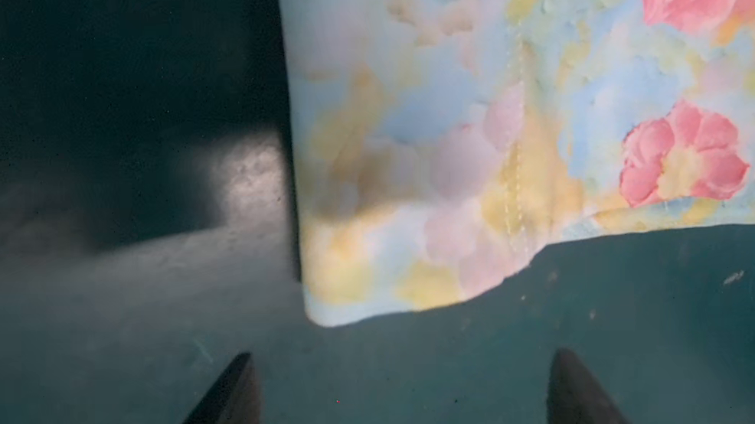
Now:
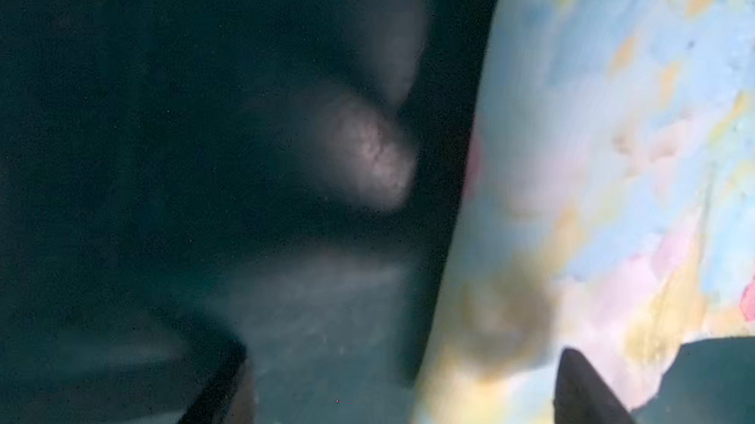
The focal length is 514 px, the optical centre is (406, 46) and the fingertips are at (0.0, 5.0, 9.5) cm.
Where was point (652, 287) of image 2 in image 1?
[495, 158]
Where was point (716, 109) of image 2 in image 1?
out of view
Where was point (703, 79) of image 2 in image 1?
out of view
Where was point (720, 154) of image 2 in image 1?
[535, 35]
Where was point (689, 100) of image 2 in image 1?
out of view
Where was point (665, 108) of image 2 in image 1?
out of view
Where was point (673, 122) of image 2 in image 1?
out of view
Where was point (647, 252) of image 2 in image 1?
[475, 122]
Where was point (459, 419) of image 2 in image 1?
[331, 285]
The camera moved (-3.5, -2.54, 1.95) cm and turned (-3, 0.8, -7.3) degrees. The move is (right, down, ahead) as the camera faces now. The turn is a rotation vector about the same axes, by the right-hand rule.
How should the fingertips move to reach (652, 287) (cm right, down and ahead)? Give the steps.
Match in image 1: (495, 158)
Lens distortion: small
Corrected for the turn = (495, 158) rotated by (3, -0.8, 7.3) degrees = (474, 140)
Shift in x = 474 − 652 = -178 px
Pixels from centre = 474 − 406 = 68 px
Depth = (focal length × move right − pixels from centre × move ahead) ÷ shift = (514 × (-3.5) − 68 × 1.95) ÷ (-178) = (-1799 − 132.6) ÷ (-178) = -1931.6 ÷ (-178) = 10.9 cm
Right of the camera ≈ 5.2 cm
Down from the camera ≈ 4.7 cm
Offset = (right, down, depth) − fingertips = (5.2, 4.7, 10.9) − (0.0, 5.0, 9.5) = (5.2, -0.3, 1.4) cm
Would the fingertips close on that exact spot? no
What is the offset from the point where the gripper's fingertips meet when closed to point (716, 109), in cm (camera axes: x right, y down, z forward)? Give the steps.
Match in image 1: out of view, so can't triangulate
Depth ≈ 10.2 cm
Right of the camera = (x − centre x) × depth ÷ focal length = (716 − 406) × 10.2 ÷ 514 = 6.2 cm
Down from the camera = (y − centre y) × depth ÷ focal length = (109 − 46) × 10.2 ÷ 514 = 1.3 cm
Offset = (right, down, depth) − fingertips = (6.2, 1.3, 10.2) − (0.0, 5.0, 9.5) = (6.2, -3.7, 0.7) cm
Would the fingertips close on that exact spot? no
